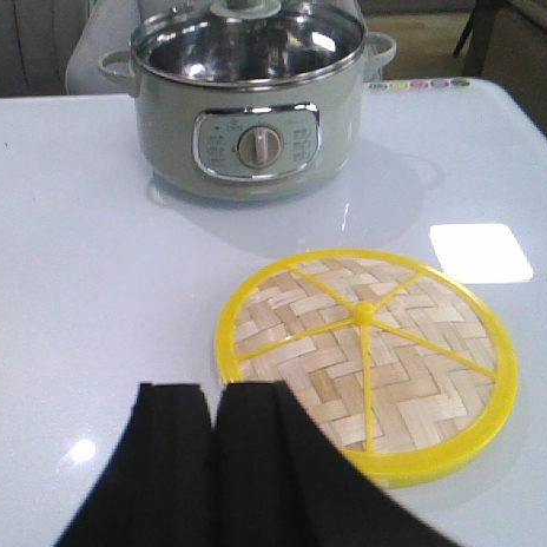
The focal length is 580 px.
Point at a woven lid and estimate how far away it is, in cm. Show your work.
Position in the image: (369, 333)
Endpoints: (253, 274), (494, 433)
Size in pixels = √((494 − 253)² + (433 − 274)²) = 289 px
Actual size ≈ 21.5 cm
Distance from the camera = focal length × actual size / size in pixels = 580 × 21.5 / 289 = 43.1 cm
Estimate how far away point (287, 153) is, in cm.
54.8
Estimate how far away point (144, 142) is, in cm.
61.6
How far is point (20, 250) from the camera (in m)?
0.58
